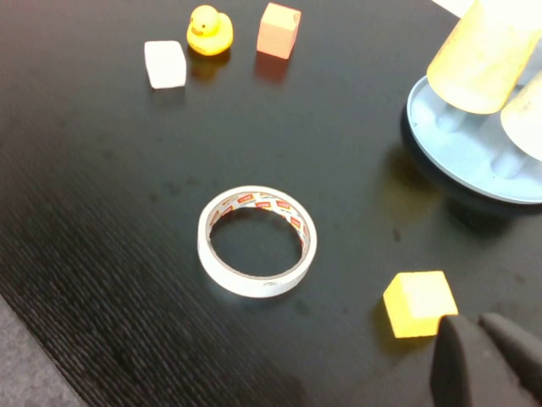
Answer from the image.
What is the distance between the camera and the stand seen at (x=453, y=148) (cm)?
47.6
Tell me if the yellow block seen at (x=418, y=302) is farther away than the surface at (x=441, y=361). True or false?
True.
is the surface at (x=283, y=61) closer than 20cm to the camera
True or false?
False.
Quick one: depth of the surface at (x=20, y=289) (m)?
0.337
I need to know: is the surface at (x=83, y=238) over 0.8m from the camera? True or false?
False.
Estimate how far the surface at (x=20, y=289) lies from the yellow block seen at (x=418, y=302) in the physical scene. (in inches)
10.3
